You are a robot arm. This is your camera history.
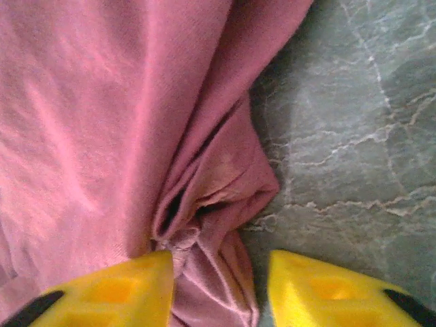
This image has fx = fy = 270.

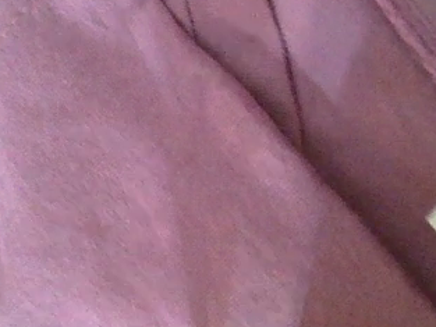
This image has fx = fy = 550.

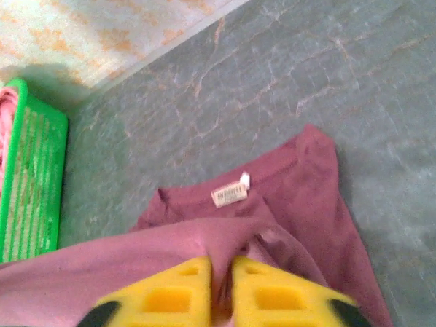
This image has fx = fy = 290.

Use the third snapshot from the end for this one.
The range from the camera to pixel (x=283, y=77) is 7.9 cm.
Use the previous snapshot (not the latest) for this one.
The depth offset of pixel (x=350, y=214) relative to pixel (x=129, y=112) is -2.3 cm.
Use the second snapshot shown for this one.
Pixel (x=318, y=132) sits 9.1 cm from the camera.
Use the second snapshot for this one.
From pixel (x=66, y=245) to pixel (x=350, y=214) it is 6.2 cm.
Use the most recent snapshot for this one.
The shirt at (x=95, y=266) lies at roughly 14.4 cm from the camera.
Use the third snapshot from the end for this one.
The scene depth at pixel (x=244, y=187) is 8.0 cm.
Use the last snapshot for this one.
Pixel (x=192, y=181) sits 32.4 cm from the camera.
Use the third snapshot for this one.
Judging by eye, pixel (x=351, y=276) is 20.1 cm from the camera.
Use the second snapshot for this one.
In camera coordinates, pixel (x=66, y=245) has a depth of 11.7 cm.
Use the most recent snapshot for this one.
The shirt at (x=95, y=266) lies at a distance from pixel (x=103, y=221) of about 29.3 cm.
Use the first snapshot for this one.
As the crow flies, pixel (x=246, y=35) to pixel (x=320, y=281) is 6.8 cm.
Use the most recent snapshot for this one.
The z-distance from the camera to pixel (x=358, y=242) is 20.5 cm.
